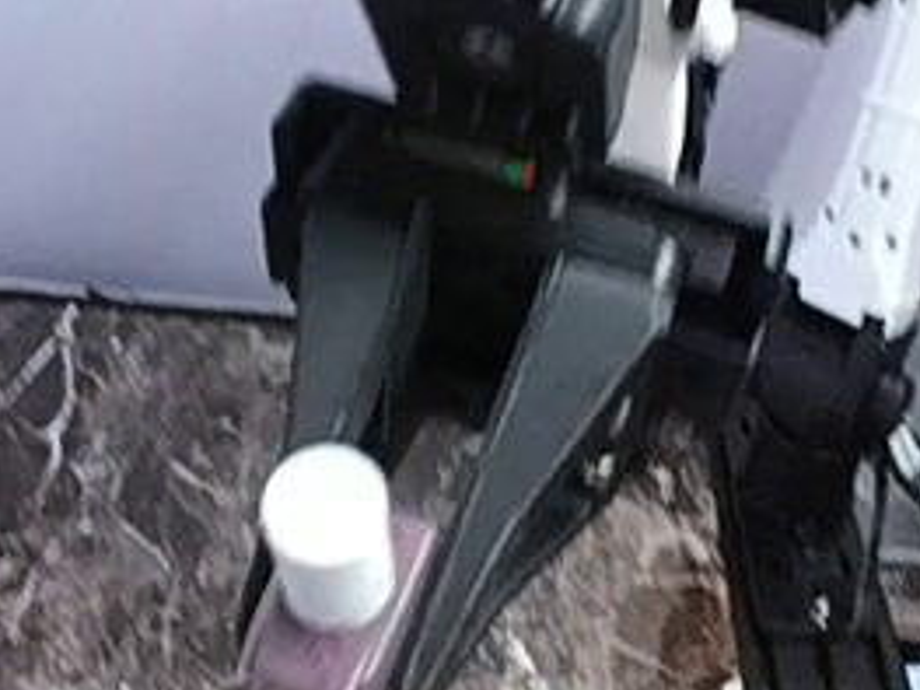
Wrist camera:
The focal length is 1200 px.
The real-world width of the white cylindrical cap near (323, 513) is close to 1.6 cm.
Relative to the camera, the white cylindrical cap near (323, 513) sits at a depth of 15.0 cm.
